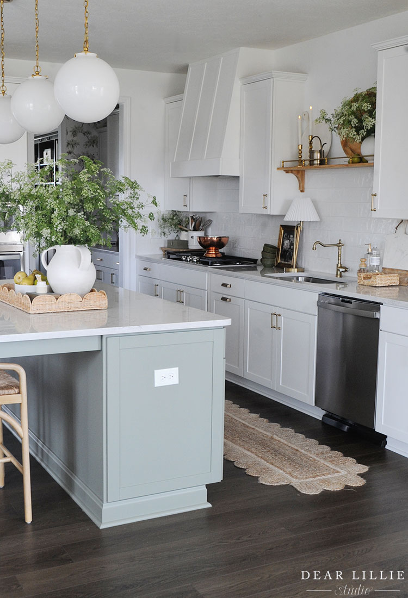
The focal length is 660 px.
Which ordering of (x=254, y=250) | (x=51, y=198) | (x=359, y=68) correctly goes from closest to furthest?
(x=51, y=198) → (x=359, y=68) → (x=254, y=250)

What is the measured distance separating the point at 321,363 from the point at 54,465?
73.9 inches

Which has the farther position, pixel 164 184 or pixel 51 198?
pixel 164 184

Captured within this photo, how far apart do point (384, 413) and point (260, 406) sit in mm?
1117

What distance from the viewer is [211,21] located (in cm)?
483

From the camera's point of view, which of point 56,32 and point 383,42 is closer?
point 383,42

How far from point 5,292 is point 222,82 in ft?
10.2

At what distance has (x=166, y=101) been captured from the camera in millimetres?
6836

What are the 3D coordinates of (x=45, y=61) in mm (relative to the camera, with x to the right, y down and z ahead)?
(-1522, -2279, 6332)

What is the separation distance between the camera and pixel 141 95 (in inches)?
266

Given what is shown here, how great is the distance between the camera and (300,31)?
16.8 ft

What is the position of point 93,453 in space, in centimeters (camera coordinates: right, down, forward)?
(-50, 71, 301)

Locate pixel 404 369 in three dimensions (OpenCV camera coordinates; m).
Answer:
(1.14, 0.40, 3.76)

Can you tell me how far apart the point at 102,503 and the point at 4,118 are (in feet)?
6.86

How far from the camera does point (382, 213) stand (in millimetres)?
4262

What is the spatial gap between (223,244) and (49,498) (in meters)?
3.46

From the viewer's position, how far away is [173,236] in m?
7.20

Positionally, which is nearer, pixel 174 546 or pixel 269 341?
pixel 174 546

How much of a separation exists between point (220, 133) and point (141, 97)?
1.47 metres

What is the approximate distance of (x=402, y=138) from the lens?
4.07 metres

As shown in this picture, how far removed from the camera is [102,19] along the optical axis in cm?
479

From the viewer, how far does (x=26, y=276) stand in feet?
12.0

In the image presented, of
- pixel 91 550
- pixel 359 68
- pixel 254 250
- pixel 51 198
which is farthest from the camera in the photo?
pixel 254 250
